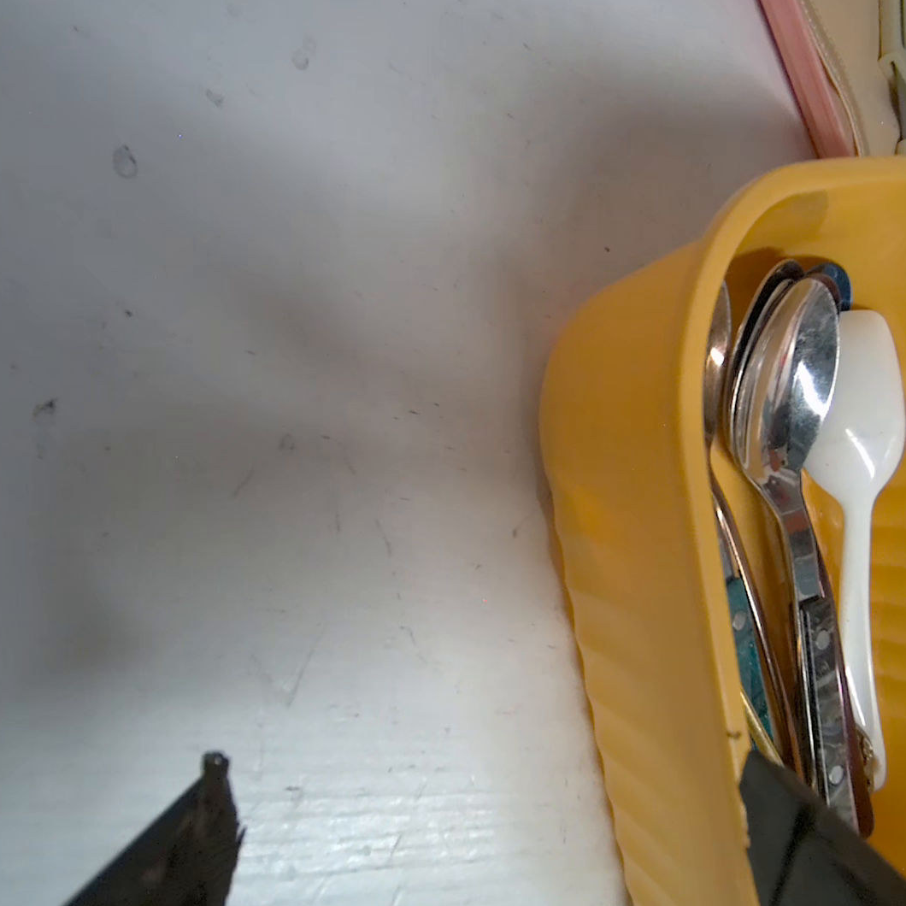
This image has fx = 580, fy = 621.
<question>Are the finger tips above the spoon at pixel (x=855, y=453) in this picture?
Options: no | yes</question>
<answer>no</answer>
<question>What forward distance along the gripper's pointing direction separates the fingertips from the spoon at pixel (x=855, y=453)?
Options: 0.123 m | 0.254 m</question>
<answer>0.123 m</answer>
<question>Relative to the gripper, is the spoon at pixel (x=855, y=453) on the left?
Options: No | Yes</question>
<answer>No</answer>
